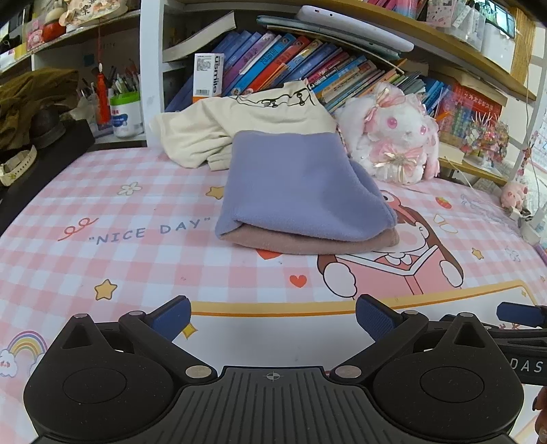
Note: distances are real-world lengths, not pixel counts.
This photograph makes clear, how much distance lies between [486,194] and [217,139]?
2.175 ft

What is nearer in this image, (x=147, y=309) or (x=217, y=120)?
(x=147, y=309)

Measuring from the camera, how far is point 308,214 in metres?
0.244

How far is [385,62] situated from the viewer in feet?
1.332

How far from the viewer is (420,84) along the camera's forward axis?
0.444 meters

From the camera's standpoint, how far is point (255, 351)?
0.182 metres

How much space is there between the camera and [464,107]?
1.414 ft

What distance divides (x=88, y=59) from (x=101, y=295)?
0.828m

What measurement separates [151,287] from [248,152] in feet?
0.649

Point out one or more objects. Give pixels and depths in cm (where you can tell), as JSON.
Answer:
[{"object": "unfolded cream garment", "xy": [246, 126]}, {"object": "folded dusty-pink cloth", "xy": [307, 243], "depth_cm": 25.8}, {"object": "pink checked desk mat", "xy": [136, 252], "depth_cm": 24.4}, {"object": "folded lilac cloth", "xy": [294, 185], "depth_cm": 27.4}, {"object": "watch", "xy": [17, 164]}]

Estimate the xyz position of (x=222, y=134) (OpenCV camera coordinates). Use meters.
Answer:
(-0.090, -0.174, 0.408)

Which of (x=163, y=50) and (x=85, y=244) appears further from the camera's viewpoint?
(x=163, y=50)

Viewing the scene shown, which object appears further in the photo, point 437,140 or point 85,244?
point 437,140

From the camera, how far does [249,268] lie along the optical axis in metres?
0.246

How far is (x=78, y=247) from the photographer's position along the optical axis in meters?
0.237

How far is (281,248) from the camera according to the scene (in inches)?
10.16

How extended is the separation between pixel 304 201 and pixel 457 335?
0.204 meters

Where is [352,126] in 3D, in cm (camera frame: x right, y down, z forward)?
(13.5, -18.9, 40.1)
